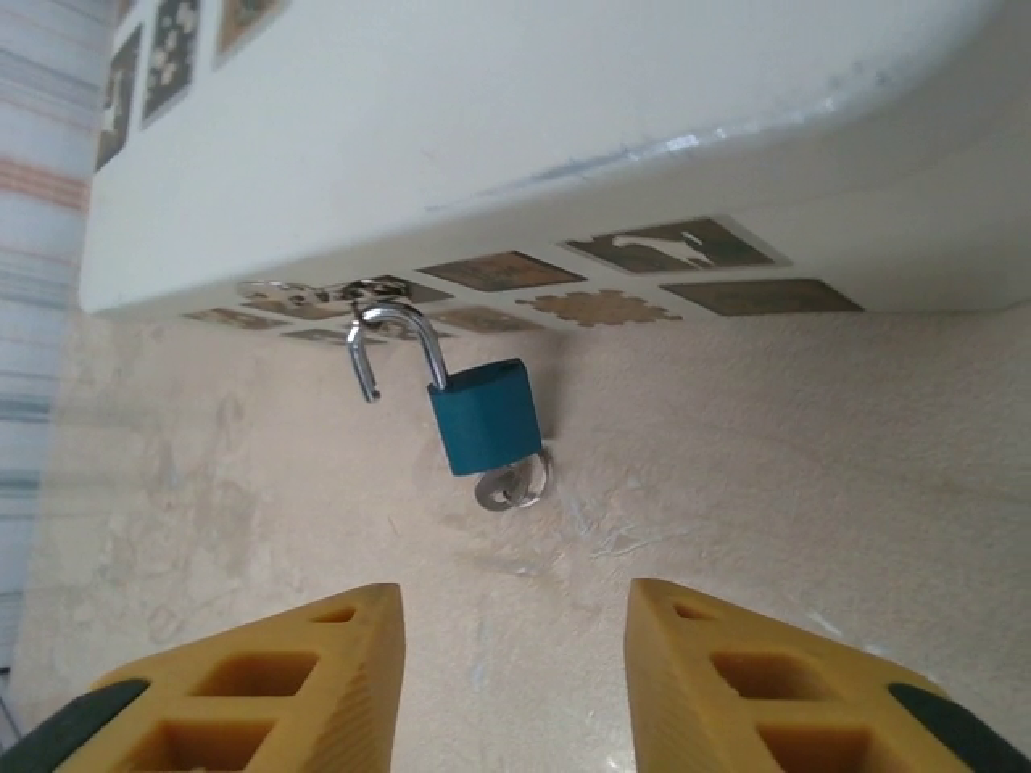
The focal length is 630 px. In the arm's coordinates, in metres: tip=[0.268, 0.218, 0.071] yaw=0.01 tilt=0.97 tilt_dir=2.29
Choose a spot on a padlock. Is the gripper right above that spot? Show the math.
Padlock: at (485, 409)
Going straight down, the gripper lands at: (706, 592)
Offset right in the image ≈ -0.043 m
Offset up in the image ≈ 0.042 m
Image right, in the arm's axes = (cos(yaw), sin(yaw)) = (cos(0.01), sin(0.01)) = (1.000, 0.010)
Image up, in the arm's axes = (-sin(yaw), cos(yaw)) = (-0.010, 1.000)
Move = offset right × image right + offset up × image up = -0.043 × (1.000, 0.010) + 0.042 × (-0.010, 1.000) = (-0.043, 0.042) m
Target = tip + move = (0.268, 0.218) + (-0.043, 0.042) = (0.225, 0.260) m
Length of the move = √((-0.043)² + 0.042²) = 0.060 m
Lined up (within 0.02 m)? 0.060 ≥ 0.02, so no
